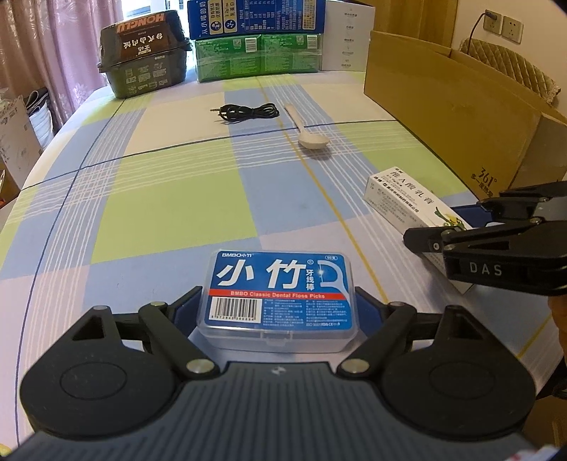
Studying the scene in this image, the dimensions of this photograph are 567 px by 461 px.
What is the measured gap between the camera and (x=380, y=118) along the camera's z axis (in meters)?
0.365

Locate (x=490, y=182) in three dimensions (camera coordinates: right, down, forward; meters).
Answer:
(0.229, -0.048, 0.215)

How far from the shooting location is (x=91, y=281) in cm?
17.2

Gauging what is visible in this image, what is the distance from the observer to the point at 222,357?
5.39 inches

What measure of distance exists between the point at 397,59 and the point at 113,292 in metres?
0.450

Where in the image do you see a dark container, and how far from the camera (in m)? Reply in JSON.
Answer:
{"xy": [145, 67], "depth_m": 0.412}

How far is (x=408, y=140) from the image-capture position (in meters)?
0.322

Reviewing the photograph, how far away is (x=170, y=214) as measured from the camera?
0.224 meters

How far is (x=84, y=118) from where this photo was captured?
406 millimetres

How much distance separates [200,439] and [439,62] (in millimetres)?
375

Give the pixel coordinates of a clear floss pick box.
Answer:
(278, 283)

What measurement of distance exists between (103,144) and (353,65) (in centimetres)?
56.2

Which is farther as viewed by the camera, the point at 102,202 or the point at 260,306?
the point at 102,202

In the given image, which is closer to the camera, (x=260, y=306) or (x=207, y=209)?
(x=260, y=306)

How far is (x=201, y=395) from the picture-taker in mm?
49

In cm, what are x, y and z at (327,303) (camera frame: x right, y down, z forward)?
(2.5, 3.8, 12.8)

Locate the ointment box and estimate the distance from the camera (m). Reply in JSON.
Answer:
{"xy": [400, 191], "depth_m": 0.205}

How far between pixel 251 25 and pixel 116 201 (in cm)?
42.8

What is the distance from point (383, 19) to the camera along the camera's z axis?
601 mm

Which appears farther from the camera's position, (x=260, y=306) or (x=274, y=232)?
(x=274, y=232)
